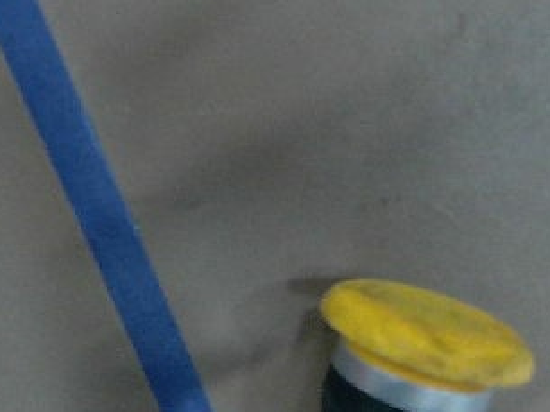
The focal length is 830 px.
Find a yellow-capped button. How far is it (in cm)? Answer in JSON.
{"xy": [416, 334], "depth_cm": 14.1}
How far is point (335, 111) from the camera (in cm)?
16.7
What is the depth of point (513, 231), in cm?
17.6
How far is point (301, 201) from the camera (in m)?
0.169
